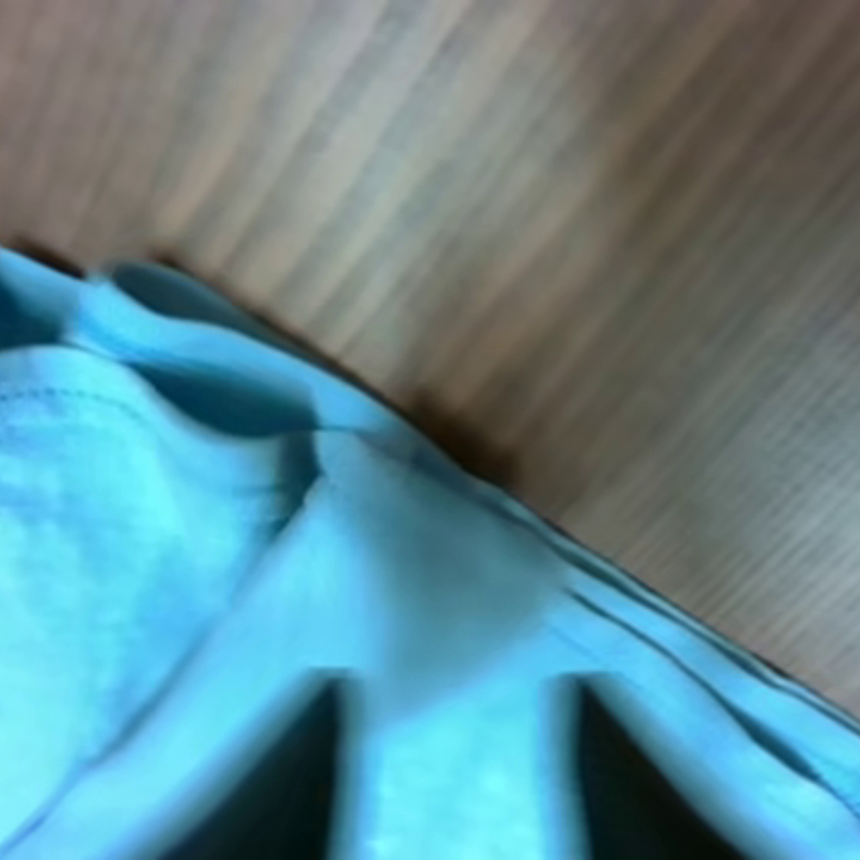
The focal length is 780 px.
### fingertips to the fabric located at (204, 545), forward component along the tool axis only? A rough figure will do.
50 millimeters

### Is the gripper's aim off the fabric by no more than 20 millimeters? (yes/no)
No

